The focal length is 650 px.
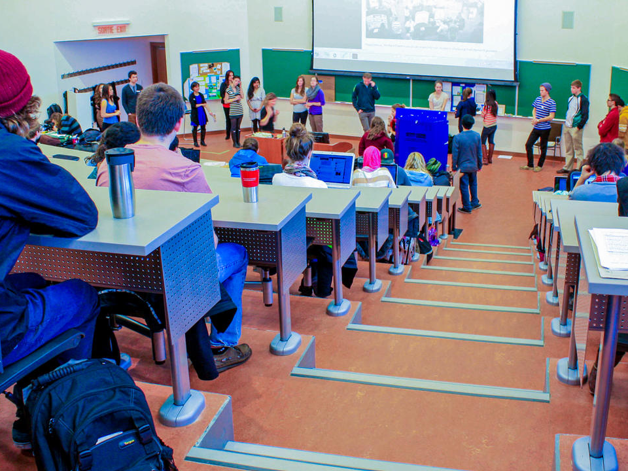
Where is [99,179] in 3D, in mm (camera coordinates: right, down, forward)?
(-955, -249, 2891)

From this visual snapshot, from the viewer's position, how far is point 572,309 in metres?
3.93

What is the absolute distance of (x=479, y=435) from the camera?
2.65 metres

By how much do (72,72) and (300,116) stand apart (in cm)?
431

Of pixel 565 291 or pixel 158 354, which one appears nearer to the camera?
pixel 158 354

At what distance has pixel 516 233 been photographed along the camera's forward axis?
8412 mm

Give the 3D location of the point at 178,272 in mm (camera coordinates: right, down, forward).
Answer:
(-477, 129, 2301)

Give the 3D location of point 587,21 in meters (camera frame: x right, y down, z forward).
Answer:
(4.63, -3.62, 10.92)

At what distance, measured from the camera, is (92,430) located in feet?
5.65

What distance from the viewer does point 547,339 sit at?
12.7 ft

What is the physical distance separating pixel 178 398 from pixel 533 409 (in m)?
1.49

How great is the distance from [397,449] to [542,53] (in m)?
10.4

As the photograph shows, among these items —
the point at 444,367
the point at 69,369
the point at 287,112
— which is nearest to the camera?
the point at 69,369

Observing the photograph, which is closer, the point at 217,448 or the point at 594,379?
the point at 217,448

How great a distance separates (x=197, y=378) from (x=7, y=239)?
1288mm

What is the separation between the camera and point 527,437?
262 centimetres

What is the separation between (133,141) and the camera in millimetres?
3991

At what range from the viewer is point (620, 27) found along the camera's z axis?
10543 millimetres

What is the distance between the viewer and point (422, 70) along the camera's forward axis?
40.6 feet

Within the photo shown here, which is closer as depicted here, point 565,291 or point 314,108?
point 565,291

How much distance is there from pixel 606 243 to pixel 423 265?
15.6 ft

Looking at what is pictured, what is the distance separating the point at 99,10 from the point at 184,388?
35.5 ft

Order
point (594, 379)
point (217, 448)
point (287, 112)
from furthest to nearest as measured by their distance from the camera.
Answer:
point (287, 112), point (594, 379), point (217, 448)
